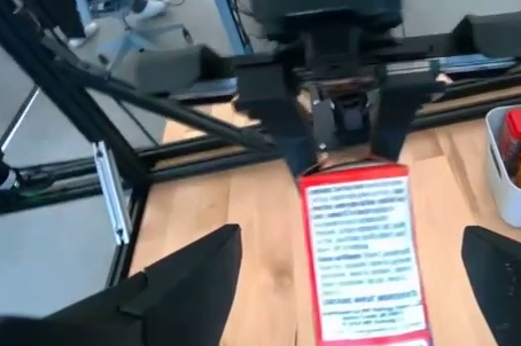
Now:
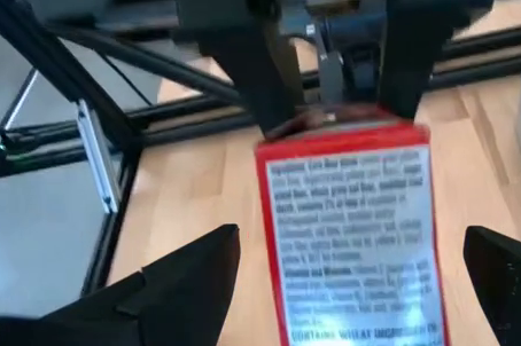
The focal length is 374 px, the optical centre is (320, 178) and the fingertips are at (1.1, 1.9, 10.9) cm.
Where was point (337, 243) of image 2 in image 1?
[352, 238]
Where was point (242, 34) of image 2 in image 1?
[280, 104]
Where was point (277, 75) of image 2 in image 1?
[305, 131]
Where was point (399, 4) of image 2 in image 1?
[386, 87]
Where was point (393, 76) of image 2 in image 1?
[382, 132]
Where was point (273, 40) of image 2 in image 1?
[299, 107]
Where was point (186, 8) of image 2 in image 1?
[243, 88]
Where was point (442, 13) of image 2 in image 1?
[414, 94]
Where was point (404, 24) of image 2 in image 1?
[390, 100]
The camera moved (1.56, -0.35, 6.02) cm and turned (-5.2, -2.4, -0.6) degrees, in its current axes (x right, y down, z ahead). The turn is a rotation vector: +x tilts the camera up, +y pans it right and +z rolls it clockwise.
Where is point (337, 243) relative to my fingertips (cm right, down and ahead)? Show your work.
In image 1: (352, 238)
Lens distortion: small
Corrected for the turn = (352, 238) rotated by (5.2, 2.4, 0.6) degrees = (367, 204)
Disparity in y = 204 - 243 = -39 px
Pixels from centre = 204 - 178 = 26 px
Depth = (focal length * move down - pixels from centre * move ahead) / disparity = (374 * (-0.35) - 26 * 6.02) / (-39) = (-130.9 - 156.52) / (-39) = -287.42 / (-39) = 7.4 cm
Right of the camera = (x - centre x) * depth / focal length = (337 - 320) * 7.4 / 374 = 0.3 cm
Down from the camera = (y - centre y) * depth / focal length = (243 - 178) * 7.4 / 374 = 1.3 cm
From the fingertips = (right, down, depth) - fingertips = (0.3, 1.3, 7.4) - (1.1, 1.9, 10.9) = (-0.8, -0.6, -3.5) cm
Between the fingers? maybe
